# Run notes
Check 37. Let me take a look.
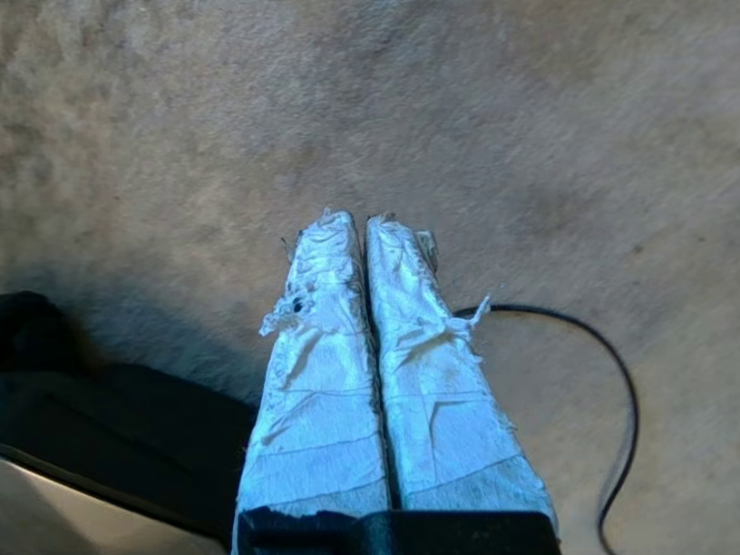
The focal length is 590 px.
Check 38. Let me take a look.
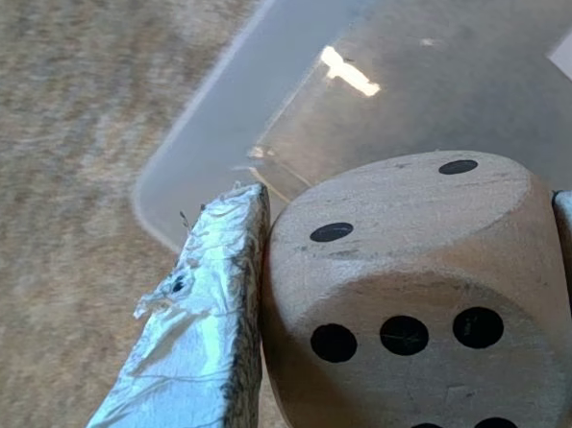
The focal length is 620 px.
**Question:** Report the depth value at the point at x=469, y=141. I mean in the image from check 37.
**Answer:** 0.491m.

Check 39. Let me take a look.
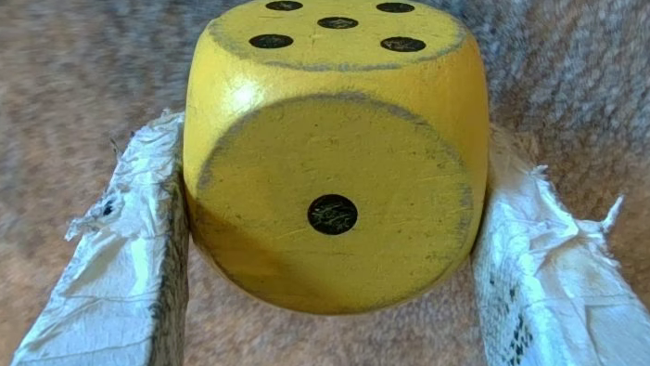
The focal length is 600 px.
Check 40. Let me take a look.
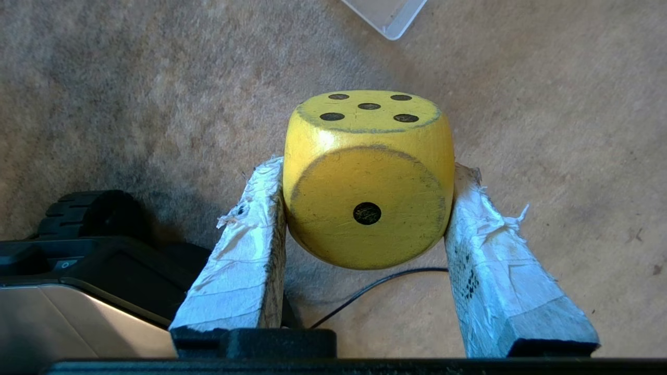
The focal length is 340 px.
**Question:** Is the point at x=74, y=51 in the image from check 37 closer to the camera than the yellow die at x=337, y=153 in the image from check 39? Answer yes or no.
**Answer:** No.

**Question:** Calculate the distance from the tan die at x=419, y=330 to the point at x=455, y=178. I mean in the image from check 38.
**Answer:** 0.035m.

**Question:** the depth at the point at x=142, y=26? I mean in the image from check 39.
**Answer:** 0.155m.

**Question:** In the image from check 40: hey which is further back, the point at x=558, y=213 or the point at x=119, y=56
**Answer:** The point at x=558, y=213.

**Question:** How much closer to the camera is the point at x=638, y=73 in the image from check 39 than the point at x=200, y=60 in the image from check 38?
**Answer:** 0.097m.

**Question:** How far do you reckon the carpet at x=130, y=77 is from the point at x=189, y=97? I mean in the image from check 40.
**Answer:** 0.080m.

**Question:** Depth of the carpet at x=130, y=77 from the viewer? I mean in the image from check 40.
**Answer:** 0.441m.

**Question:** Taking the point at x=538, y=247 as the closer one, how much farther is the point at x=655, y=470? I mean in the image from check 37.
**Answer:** 0.121m.

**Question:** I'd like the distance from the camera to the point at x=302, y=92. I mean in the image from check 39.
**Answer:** 0.106m.

